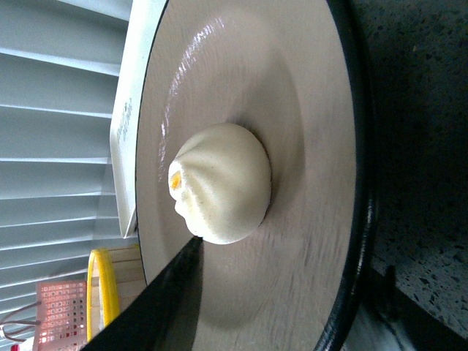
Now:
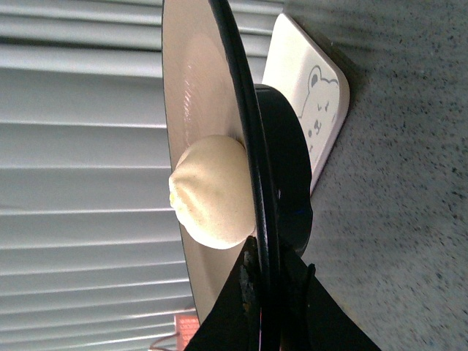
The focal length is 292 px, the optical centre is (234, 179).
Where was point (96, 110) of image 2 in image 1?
out of view
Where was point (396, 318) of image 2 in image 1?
hidden
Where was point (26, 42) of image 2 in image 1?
out of view
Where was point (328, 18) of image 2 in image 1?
out of view
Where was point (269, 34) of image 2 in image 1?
out of view
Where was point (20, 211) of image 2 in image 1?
out of view
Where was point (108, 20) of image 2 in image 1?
out of view
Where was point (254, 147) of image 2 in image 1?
moved
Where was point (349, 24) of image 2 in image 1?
out of view
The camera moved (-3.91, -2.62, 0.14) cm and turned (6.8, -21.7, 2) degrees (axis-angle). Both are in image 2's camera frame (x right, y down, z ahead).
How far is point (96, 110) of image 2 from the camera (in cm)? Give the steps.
Same point in image 1: out of view, so can't triangulate
Depth by eye ~ 55.2 cm
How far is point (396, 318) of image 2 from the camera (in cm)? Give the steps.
Same point in image 1: hidden, so can't triangulate
Depth by eye ~ 20.2 cm
